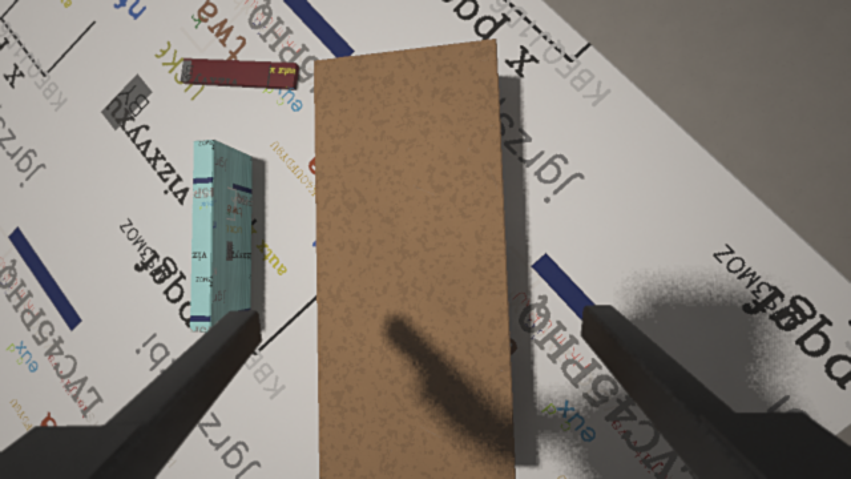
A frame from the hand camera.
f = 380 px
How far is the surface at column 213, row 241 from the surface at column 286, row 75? About 4.9 inches
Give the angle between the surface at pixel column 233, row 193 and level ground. About 90°
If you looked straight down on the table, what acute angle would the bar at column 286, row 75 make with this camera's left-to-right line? About 7°
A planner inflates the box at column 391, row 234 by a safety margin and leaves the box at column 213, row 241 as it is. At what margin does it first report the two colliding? About 2.6 inches
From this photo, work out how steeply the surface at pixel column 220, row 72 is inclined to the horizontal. About 0°
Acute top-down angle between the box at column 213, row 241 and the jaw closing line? About 90°
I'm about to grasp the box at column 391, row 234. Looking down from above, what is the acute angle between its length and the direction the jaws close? About 89°
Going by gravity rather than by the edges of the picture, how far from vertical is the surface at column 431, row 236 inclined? About 90°
